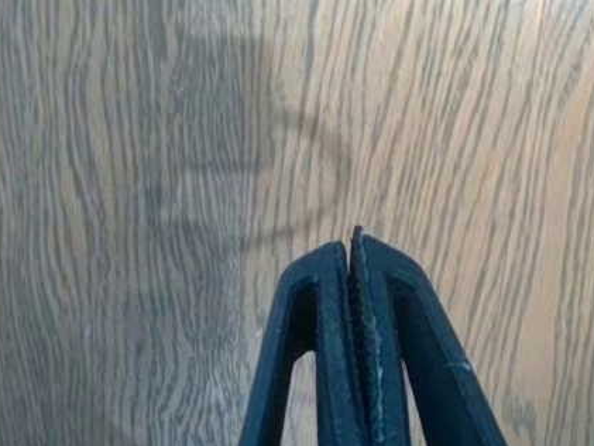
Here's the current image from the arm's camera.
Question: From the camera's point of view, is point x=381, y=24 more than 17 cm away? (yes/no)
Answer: Yes

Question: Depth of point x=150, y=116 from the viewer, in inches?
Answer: 16.2 in

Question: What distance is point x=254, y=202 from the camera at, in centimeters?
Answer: 42.6 cm

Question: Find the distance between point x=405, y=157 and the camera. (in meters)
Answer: 0.419 m

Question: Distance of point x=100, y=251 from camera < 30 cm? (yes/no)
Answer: No

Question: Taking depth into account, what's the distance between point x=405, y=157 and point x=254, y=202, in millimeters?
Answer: 73 mm

